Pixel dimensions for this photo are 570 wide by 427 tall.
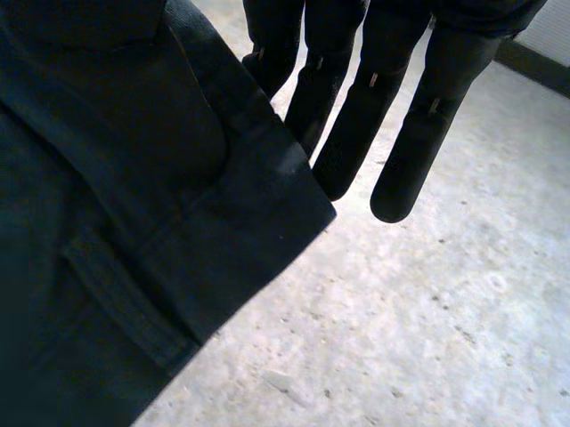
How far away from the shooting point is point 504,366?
1.892 ft

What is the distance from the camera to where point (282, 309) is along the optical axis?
561 mm

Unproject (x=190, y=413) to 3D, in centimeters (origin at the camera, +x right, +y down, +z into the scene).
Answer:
(-12.1, 26.9, 46.1)

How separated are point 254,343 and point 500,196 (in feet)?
2.153

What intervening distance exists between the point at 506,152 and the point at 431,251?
431 millimetres

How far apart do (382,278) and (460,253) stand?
188 millimetres

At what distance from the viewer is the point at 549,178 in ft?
2.867

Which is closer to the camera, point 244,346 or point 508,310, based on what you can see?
point 244,346

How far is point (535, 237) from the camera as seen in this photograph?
2.469 ft

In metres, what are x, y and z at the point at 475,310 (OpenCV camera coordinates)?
(0.347, 0.180, 0.625)

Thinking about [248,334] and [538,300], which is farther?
[538,300]

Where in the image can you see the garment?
[116,221]

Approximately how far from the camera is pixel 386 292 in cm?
61.5

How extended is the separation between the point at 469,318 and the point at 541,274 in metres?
0.214

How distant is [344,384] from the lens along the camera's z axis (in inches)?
20.41

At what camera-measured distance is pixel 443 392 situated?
53.7 cm

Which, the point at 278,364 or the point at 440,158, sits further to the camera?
the point at 440,158

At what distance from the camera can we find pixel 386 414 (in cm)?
50.6
